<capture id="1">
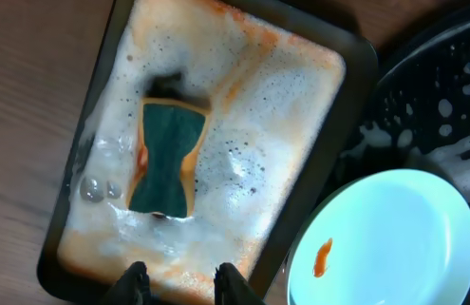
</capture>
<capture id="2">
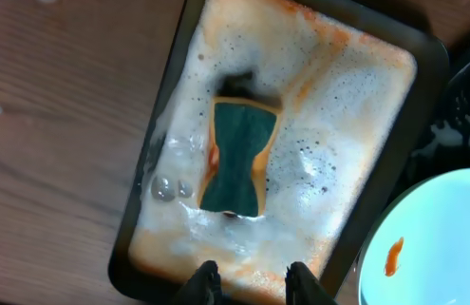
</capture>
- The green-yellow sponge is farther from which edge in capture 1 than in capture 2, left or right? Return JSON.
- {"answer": "right"}
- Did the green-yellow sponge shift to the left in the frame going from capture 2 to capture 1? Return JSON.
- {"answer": "yes"}
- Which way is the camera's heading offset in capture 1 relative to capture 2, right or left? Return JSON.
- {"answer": "right"}
